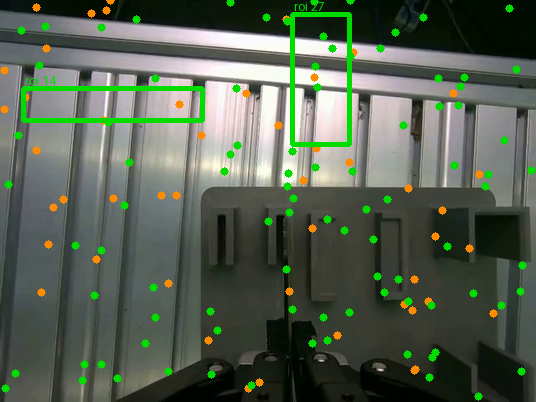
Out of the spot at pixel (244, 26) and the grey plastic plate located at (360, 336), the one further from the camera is the spot at pixel (244, 26).
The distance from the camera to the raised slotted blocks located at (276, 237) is 21.3 cm.
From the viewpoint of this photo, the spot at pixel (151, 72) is 23.4 cm away.
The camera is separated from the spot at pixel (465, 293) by 22.9 cm.
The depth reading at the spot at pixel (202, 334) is 22.0 cm.
